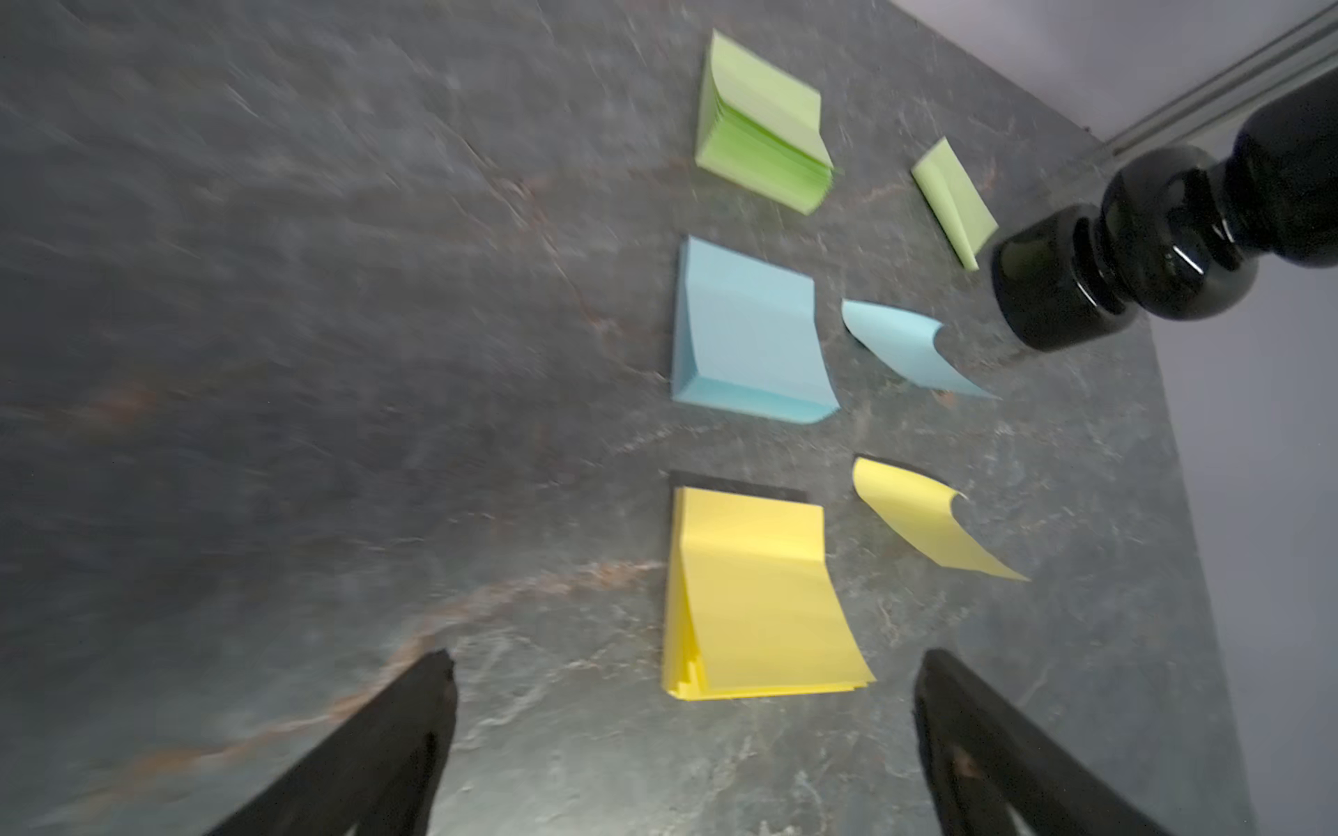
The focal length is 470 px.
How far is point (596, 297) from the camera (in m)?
0.221
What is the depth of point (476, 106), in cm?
21.6
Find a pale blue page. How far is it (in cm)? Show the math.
Position in the image: (894, 332)
Edges: (903, 375), (936, 320)
Span in the image = √((936 − 903)² + (375 − 320)²) = 64 px
Actual span ≈ 4.2 cm
Depth = focal length × actual span ÷ span in the image = 470 × 4.2 ÷ 64 = 30.8 cm
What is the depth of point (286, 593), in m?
0.154
